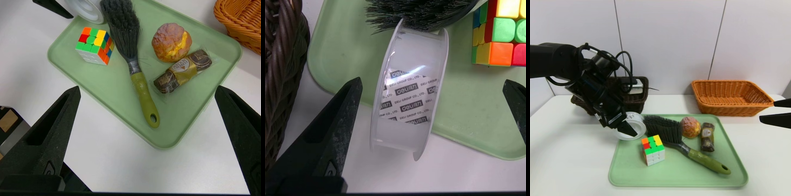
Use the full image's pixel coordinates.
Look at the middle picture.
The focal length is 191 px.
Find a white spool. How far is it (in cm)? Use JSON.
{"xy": [407, 95], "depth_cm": 11.3}
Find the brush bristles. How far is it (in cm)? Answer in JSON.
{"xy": [419, 4], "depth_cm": 13.5}
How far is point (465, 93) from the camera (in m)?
0.21
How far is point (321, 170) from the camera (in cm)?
6.8
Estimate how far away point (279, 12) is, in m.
0.10
